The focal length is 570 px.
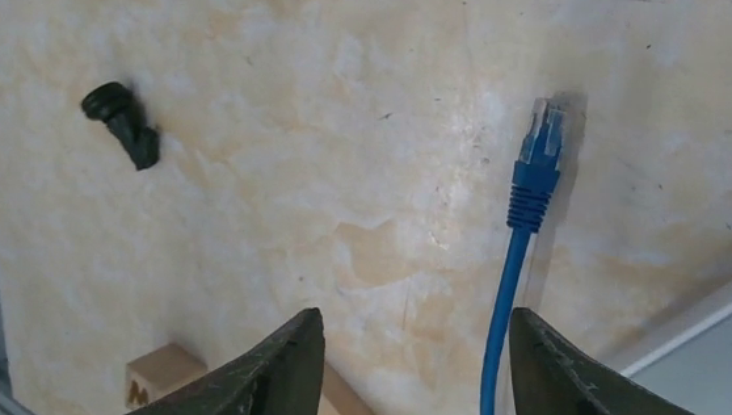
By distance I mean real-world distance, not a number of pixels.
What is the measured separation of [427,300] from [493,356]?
0.125ft

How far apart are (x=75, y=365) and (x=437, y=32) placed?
354 mm

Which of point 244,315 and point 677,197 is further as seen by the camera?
point 244,315

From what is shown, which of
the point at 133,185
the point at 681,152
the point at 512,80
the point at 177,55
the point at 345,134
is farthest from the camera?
the point at 133,185

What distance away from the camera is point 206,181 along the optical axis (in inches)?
11.48

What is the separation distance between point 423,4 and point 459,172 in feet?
0.200

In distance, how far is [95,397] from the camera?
0.407m

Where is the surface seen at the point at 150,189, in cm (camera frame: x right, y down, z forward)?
(-11.4, -0.9, 31.9)

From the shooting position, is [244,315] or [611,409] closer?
[611,409]

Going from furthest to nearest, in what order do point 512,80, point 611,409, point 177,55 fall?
point 177,55, point 512,80, point 611,409

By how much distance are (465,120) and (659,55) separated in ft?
0.221

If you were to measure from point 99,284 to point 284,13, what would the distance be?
0.732 ft

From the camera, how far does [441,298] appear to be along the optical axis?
0.736 feet

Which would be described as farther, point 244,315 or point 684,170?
point 244,315

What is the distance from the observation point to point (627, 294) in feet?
0.591

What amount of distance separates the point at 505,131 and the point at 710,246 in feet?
0.248

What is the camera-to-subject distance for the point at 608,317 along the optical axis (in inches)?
7.31

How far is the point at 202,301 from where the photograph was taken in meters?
0.314

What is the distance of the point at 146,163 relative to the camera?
30.7cm

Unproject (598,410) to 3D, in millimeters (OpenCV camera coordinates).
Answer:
(34, 29, 77)

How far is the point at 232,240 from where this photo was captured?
0.950 ft

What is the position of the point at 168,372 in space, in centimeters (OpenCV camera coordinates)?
(-10.6, 8.9, 31.5)

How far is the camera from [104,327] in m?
0.379
